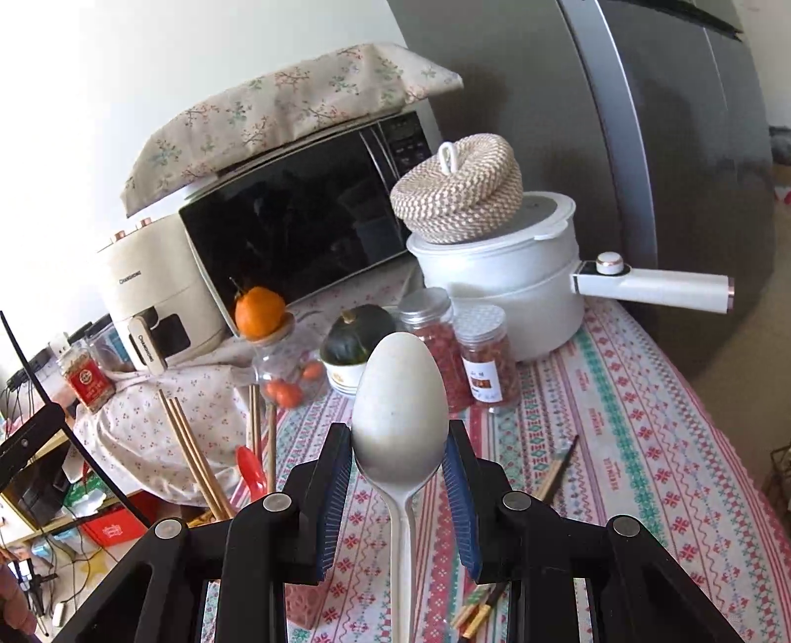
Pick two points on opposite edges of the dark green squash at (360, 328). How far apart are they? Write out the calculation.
Physical span ≈ 10.8 cm
Edges: (329, 362), (381, 308)
Span in pixels = √((381 - 329)² + (362 - 308)²) = 75 px
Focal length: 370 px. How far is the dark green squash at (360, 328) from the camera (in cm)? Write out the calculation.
Depth = focal length × physical span / span in pixels = 370 × 10.8 / 75 = 53.3 cm
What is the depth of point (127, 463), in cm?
58.7
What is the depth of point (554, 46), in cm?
39.8
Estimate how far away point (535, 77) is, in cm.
48.1
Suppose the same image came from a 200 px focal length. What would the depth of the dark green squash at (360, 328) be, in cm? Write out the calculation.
Depth = focal length × physical span / span in pixels = 200 × 10.8 / 75 = 28.8 cm
